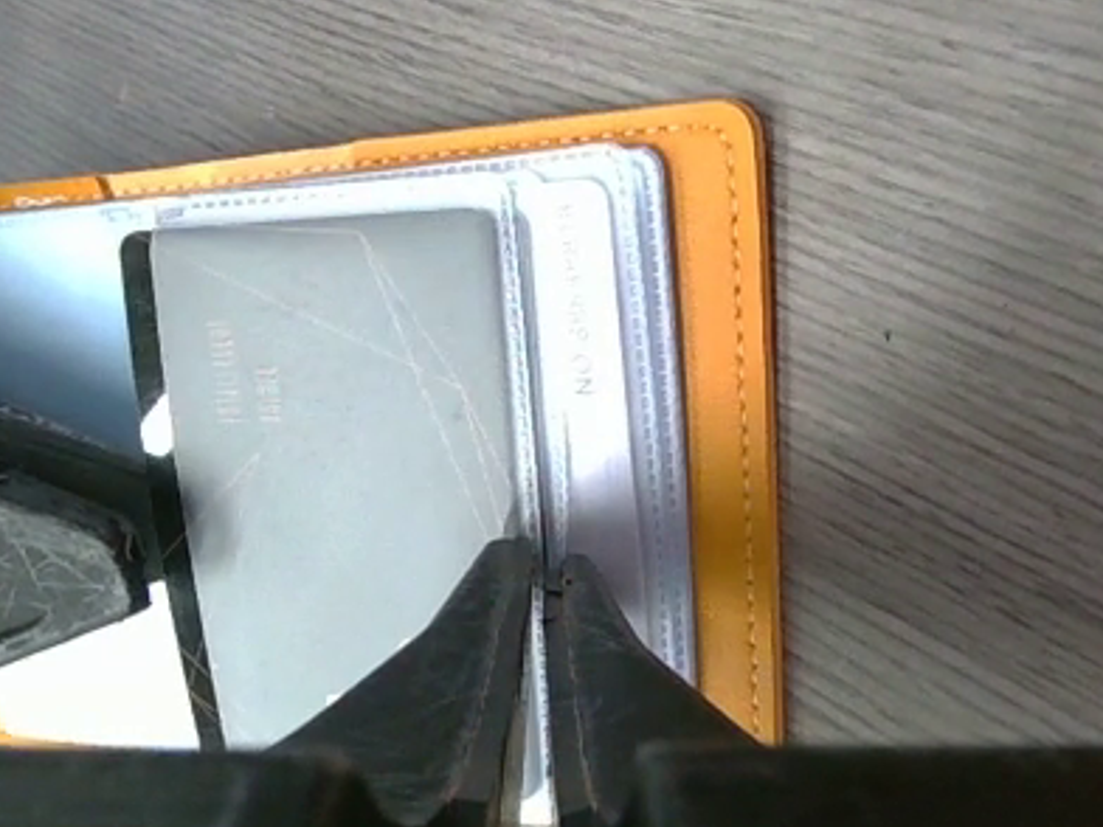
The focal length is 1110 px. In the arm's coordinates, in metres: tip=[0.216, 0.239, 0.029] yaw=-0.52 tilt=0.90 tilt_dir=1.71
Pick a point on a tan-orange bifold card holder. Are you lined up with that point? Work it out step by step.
Tan-orange bifold card holder: pixel (710, 144)
Going straight down, the gripper lands at: (535, 573)
Gap right in the picture ≈ 0.020 m
Gap up in the picture ≈ 0.056 m
Picture right, in the arm's axes = (cos(yaw), sin(yaw)) = (cos(-0.52), sin(-0.52)) = (0.868, -0.497)
Picture up, in the arm's axes = (-sin(yaw), cos(yaw)) = (0.497, 0.868)
Move = gap right × picture right + gap up × picture up = 0.020 × (0.868, -0.497) + 0.056 × (0.497, 0.868) = (0.045, 0.039) m
Target = tip + move = (0.216, 0.239) + (0.045, 0.039) = (0.261, 0.278) m
Length of the move = √(0.045² + 0.039²) = 0.060 m
Lined up (within 0.02 m)? 0.060 ≥ 0.02, so no
